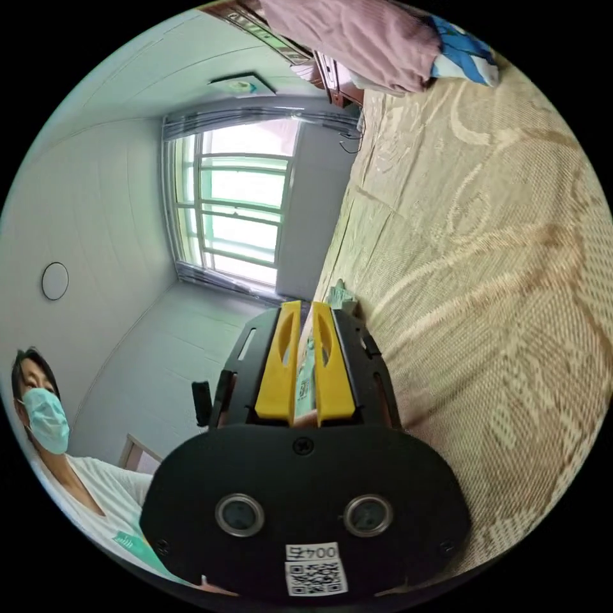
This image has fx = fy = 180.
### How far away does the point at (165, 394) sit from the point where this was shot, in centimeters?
167

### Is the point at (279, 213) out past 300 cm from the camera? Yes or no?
no

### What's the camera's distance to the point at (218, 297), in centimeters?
287

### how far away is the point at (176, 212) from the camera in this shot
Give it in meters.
2.10

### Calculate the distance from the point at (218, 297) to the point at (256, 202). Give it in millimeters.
1697

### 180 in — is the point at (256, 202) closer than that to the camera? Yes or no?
yes

